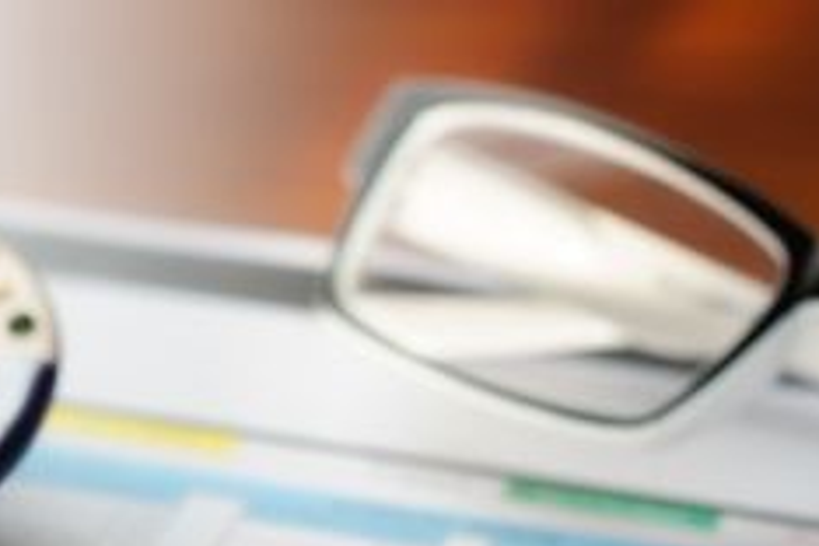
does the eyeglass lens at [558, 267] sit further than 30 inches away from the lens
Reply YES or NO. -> NO
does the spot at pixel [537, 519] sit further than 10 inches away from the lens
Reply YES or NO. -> YES
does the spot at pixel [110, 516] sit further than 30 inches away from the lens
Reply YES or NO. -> NO
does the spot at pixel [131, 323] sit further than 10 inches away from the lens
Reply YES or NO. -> YES
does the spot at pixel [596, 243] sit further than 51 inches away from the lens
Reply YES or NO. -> NO
